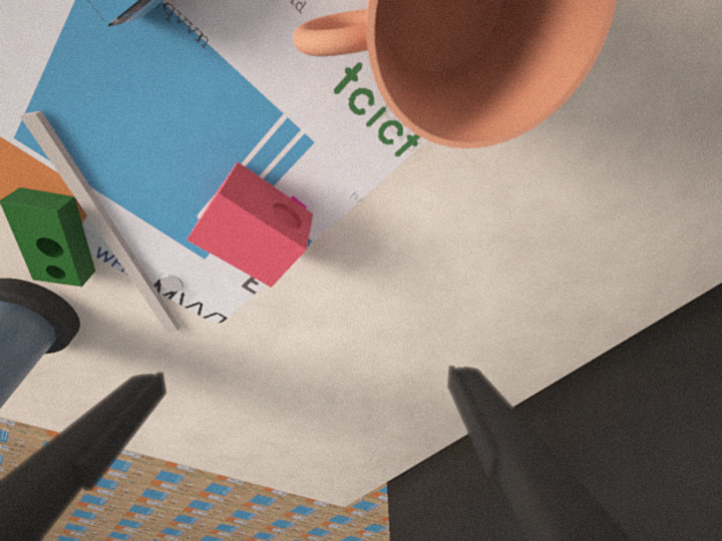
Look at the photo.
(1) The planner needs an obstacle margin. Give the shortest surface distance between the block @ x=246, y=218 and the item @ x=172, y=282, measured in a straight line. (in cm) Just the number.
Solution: 9
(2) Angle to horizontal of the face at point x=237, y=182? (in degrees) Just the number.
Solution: 90
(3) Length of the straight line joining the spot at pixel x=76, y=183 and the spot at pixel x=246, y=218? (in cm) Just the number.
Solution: 15
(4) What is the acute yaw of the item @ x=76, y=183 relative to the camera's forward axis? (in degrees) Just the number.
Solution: 8
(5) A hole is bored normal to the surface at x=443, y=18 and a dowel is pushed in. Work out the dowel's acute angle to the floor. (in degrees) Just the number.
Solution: 90
